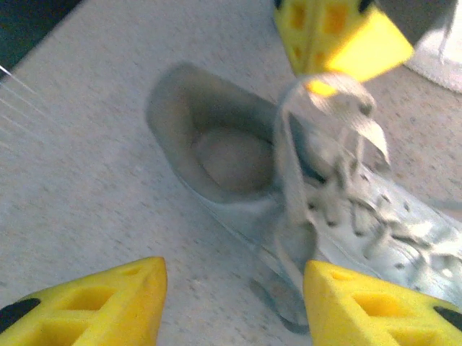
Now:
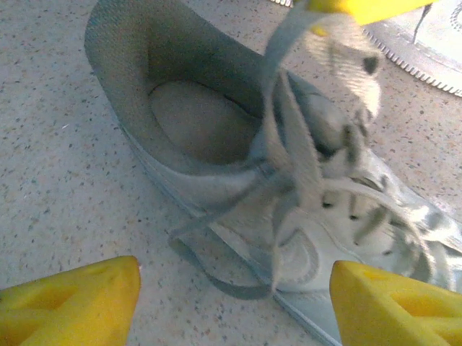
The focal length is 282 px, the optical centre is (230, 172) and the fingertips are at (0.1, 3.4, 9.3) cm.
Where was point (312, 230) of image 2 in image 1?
[324, 246]
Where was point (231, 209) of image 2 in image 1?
[255, 229]
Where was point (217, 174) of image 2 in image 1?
[241, 203]
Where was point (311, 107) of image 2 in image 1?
[309, 145]
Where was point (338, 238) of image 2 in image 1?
[349, 253]
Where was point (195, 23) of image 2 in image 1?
[224, 88]
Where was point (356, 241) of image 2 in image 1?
[365, 254]
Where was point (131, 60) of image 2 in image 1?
[177, 122]
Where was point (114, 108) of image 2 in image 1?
[166, 157]
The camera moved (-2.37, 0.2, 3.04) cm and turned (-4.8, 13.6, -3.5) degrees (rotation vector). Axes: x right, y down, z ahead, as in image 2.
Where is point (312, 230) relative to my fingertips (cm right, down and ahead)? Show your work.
Match in image 1: (324, 246)
Lens distortion: small
Corrected for the turn = (324, 246) rotated by (4.8, -13.6, 3.5) degrees = (249, 222)
Shift in x = 249 - 312 = -63 px
Pixels from centre = 249 - 230 = 19 px
Depth = (focal length * move right - pixels from centre * move ahead) / shift = (282 * (-2.37) - 19 * 3.04) / (-63) = (-668.34 - 57.76) / (-63) = -726.1 / (-63) = 11.5 cm
Right of the camera = (x - centre x) * depth / focal length = (312 - 230) * 11.5 / 282 = 3.3 cm
Down from the camera = (y - centre y) * depth / focal length = (230 - 172) * 11.5 / 282 = 2.4 cm
Offset = (right, down, depth) - fingertips = (3.3, 2.4, 11.5) - (0.1, 3.4, 9.3) = (3.2, -1.0, 2.2) cm
Is that point where the fingertips would close? no
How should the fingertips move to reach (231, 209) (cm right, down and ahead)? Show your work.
Match in image 1: (255, 229)
Lens distortion: small
Corrected for the turn = (255, 229) rotated by (4.8, -13.6, 3.5) degrees = (185, 204)
Shift in x = 185 - 231 = -46 px
Pixels from centre = 185 - 230 = -45 px
Depth = (focal length * move right - pixels from centre * move ahead) / shift = (282 * (-2.37) - (-45) * 3.04) / (-46) = (-668.34 - (-136.8)) / (-46) = -531.54 / (-46) = 11.6 cm
Right of the camera = (x - centre x) * depth / focal length = (231 - 230) * 11.6 / 282 = 0.0 cm
Down from the camera = (y - centre y) * depth / focal length = (209 - 172) * 11.6 / 282 = 1.5 cm
Offset = (right, down, depth) - fingertips = (0.0, 1.5, 11.6) - (0.1, 3.4, 9.3) = (-0.1, -1.9, 2.3) cm
Is that point where the fingertips would close? no
